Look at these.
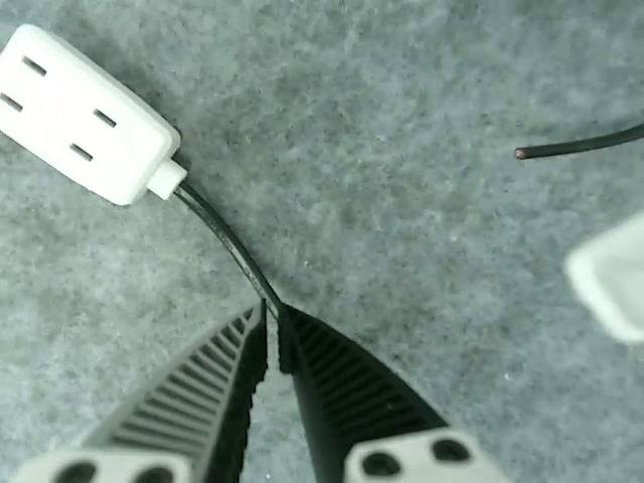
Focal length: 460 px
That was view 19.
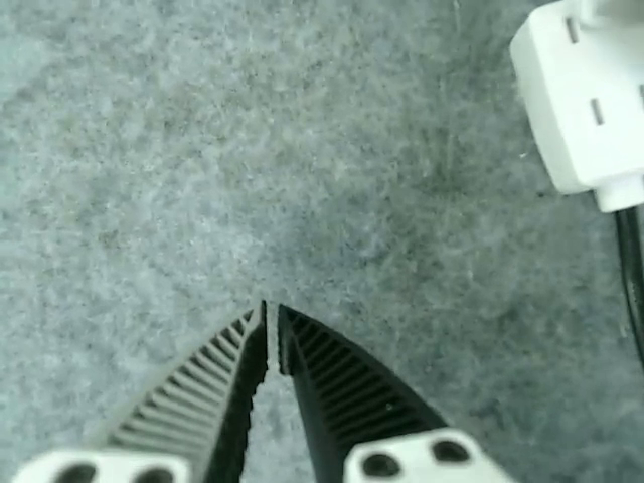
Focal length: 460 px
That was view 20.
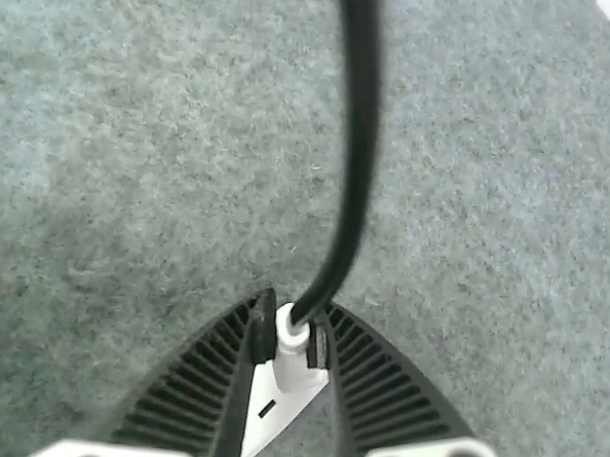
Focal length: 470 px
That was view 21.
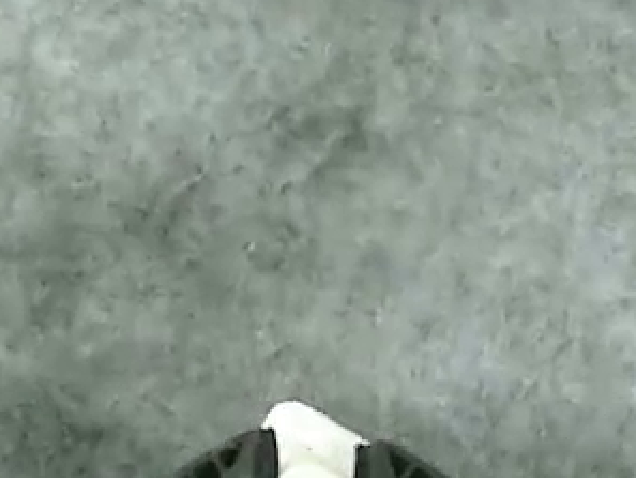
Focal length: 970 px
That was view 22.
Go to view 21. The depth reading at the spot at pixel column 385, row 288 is 20 cm.
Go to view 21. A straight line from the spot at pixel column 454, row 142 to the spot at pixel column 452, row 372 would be 11 cm long.
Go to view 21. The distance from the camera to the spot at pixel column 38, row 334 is 16 cm.
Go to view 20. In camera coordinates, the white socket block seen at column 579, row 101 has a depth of 11 cm.
